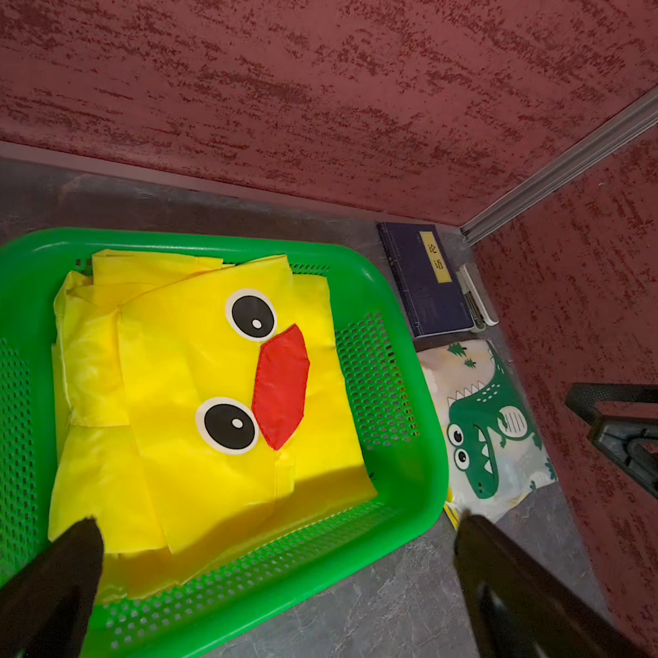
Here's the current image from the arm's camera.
distance left right from fingers to the yellow garment at (186, 505)? No need to be exact. -> 7 cm to the left
How far should you strafe to line up with the basket at (182, 622)? No need to be exact. -> 6 cm to the left
In the wrist image, what vertical offset does the basket at (182, 622) have from the end effector's pointing axis? No need to be exact. -> 17 cm down
Would the hand remain short of the basket at (182, 622) following a 3.9 cm forward move along its axis? -> Yep
